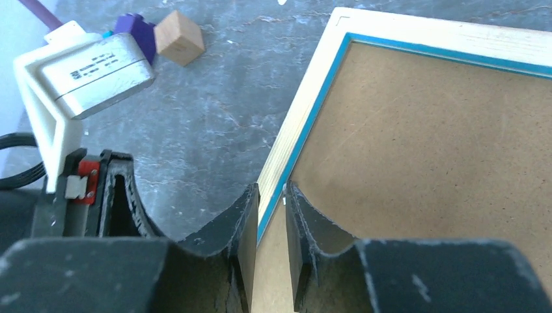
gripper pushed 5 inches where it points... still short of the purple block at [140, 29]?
yes

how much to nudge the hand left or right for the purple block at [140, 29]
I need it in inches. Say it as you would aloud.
left: five inches

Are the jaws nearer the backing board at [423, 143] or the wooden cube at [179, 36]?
the backing board

